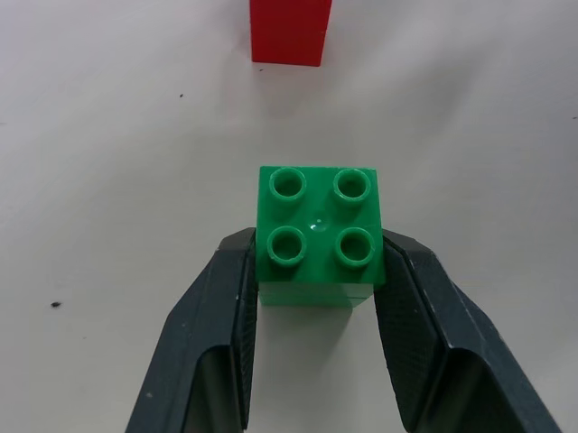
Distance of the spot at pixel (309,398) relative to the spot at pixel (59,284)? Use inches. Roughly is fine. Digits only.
4
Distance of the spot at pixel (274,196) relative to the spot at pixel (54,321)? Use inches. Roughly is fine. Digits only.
3
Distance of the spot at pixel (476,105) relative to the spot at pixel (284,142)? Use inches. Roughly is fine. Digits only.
3
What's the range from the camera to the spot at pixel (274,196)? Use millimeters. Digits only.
88
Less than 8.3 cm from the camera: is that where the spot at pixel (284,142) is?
no
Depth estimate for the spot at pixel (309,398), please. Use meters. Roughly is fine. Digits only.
0.09
